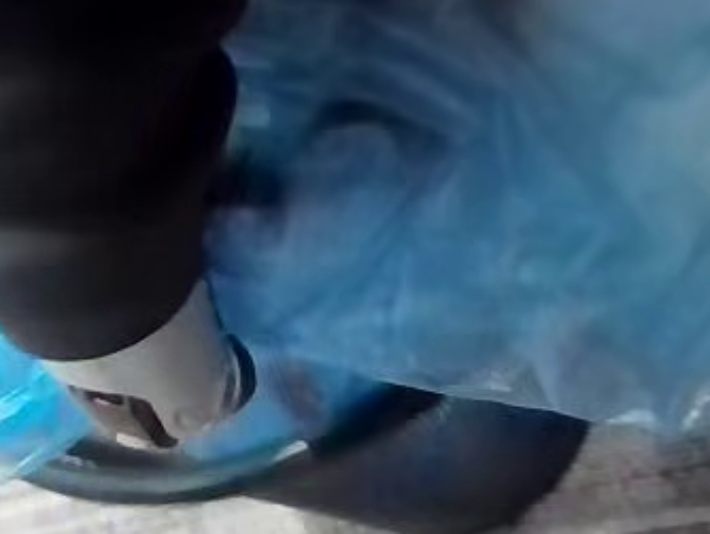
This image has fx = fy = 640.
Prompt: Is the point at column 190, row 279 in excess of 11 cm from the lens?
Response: nope

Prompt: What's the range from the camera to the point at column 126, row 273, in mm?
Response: 73 mm

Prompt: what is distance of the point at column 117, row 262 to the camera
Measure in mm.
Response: 71 mm

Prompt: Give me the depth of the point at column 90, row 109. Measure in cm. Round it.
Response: 6 cm

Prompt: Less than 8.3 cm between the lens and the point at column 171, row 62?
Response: yep

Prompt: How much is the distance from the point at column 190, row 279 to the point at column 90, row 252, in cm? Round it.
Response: 2 cm

